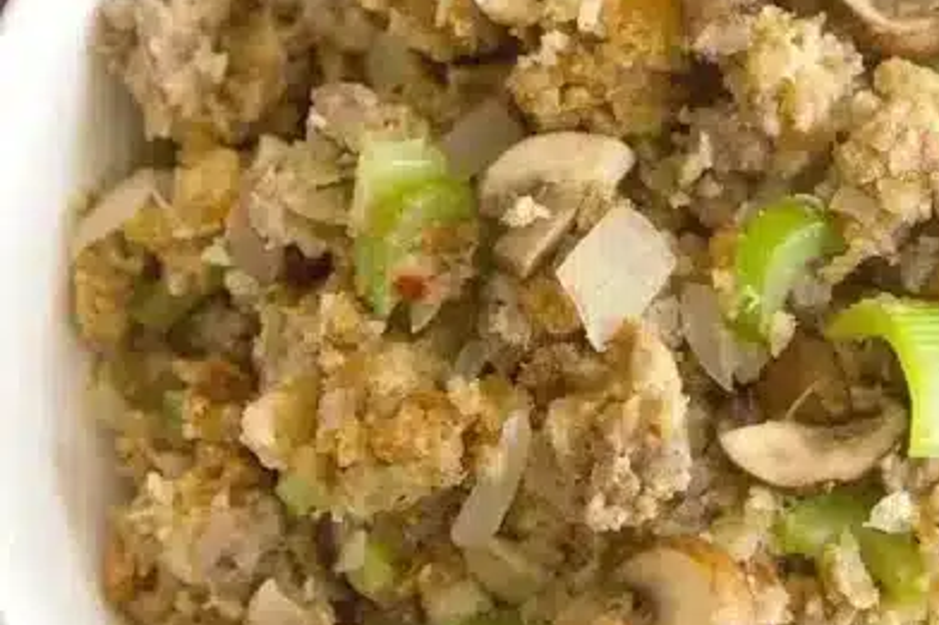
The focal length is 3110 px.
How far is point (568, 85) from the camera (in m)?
0.42
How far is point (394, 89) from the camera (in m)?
0.43
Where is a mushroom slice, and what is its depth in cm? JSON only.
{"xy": [813, 448], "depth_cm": 40.1}
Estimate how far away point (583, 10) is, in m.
0.41
